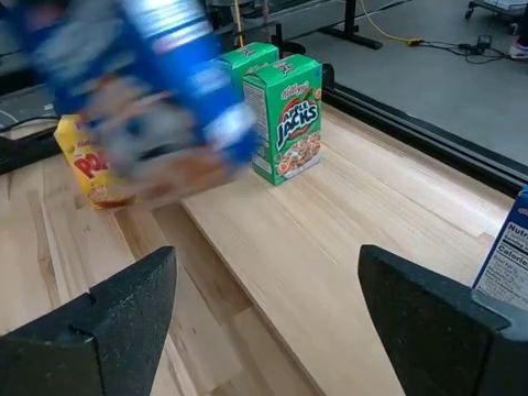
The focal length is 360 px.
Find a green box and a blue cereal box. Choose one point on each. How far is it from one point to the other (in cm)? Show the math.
Green box: at (283, 86), depth ≈ 34.7 cm
Blue cereal box: at (122, 53), depth ≈ 17.7 cm
Offset across the image ≈ 10.6 cm
Depth offset = 34.7 - 17.7 = 17.0 cm
Distance = √(offset across the image² + depth offset²) = √(10.6² + 17.0²) = 20.0 cm
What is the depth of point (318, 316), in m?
0.289
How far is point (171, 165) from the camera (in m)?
0.203
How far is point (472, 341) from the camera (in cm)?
6.2
